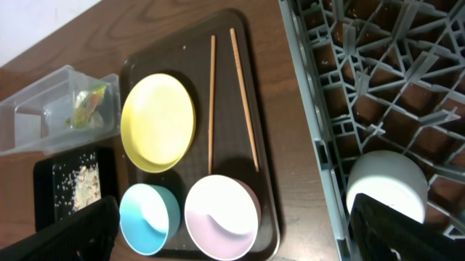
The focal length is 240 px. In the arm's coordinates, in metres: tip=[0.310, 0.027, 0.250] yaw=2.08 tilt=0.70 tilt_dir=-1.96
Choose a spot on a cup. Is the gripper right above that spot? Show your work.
Cup: pixel (384, 180)
Spot straight below the gripper: (318, 171)
Offset right in the image ≈ 0.067 m
Offset up in the image ≈ 0.001 m
Image right, in the arm's axes = (cos(yaw), sin(yaw)) = (cos(2.08), sin(2.08)) = (-0.487, 0.873)
Image up, in the arm's axes = (-sin(yaw), cos(yaw)) = (-0.873, -0.487)
Move = offset right × image right + offset up × image up = 0.067 × (-0.487, 0.873) + 0.001 × (-0.873, -0.487) = (-0.034, 0.058) m
New position = tip + move = (0.310, 0.027) + (-0.034, 0.058) = (0.276, 0.085) m
Length of the move = √((-0.034)² + 0.058²) = 0.067 m
Lined up (within 0.02 m)? 0.067 ≥ 0.02, so no
